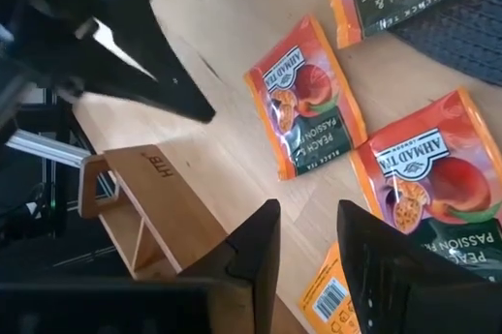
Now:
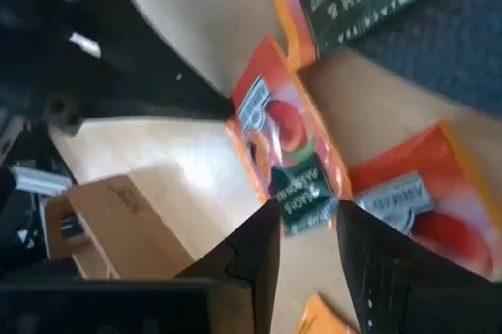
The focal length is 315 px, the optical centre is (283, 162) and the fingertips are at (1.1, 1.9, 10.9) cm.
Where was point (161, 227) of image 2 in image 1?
[188, 190]
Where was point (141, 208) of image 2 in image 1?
[170, 173]
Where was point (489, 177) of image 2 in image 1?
[493, 133]
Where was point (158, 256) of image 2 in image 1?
[187, 216]
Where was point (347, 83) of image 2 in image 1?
[383, 60]
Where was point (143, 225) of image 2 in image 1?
[173, 188]
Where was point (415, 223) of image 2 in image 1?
[432, 167]
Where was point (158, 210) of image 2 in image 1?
[184, 176]
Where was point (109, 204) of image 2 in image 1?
[144, 168]
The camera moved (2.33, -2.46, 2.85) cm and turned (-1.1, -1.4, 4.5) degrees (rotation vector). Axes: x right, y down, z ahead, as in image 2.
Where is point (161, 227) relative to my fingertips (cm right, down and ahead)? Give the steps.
Same point in image 1: (188, 190)
Lens distortion: small
Without the rotation = (188, 190) rotated by (1.1, 1.4, -4.5) degrees = (199, 191)
Disparity in x = 199 − 161 = 38 px
Pixels from centre = 199 − 283 = -84 px
Depth = (focal length × move right − pixels from centre × move ahead) ÷ disparity = (315 × 2.33 − (-84) × 2.85) ÷ 38 = (733.95 − (-239.4)) ÷ 38 = 973.35 ÷ 38 = 25.6 cm
Right of the camera = (x − centre x) × depth ÷ focal length = (161 − 283) × 25.6 ÷ 315 = -9.9 cm
Down from the camera = (y − centre y) × depth ÷ focal length = (227 − 162) × 25.6 ÷ 315 = 5.3 cm
From the fingertips = (right, down, depth) − fingertips = (-9.9, 5.3, 25.6) − (1.1, 1.9, 10.9) = (-11.0, 3.4, 14.7) cm
Between the fingers? no
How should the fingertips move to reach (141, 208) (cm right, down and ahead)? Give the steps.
Same point in image 1: (170, 173)
Lens distortion: small
Without the rotation = (170, 173) rotated by (1.1, 1.4, -4.5) degrees = (180, 175)
Disparity in x = 180 − 141 = 39 px
Pixels from centre = 180 − 283 = -103 px
Depth = (focal length × move right − pixels from centre × move ahead) ÷ disparity = (315 × 2.33 − (-103) × 2.85) ÷ 39 = (733.95 − (-293.55)) ÷ 39 = 1027.5 ÷ 39 = 26.3 cm
Right of the camera = (x − centre x) × depth ÷ focal length = (141 − 283) × 26.3 ÷ 315 = -11.9 cm
Down from the camera = (y − centre y) × depth ÷ focal length = (208 − 162) × 26.3 ÷ 315 = 3.8 cm
From the fingertips = (right, down, depth) − fingertips = (-11.9, 3.8, 26.3) − (1.1, 1.9, 10.9) = (-13.0, 1.9, 15.4) cm
Between the fingers? no
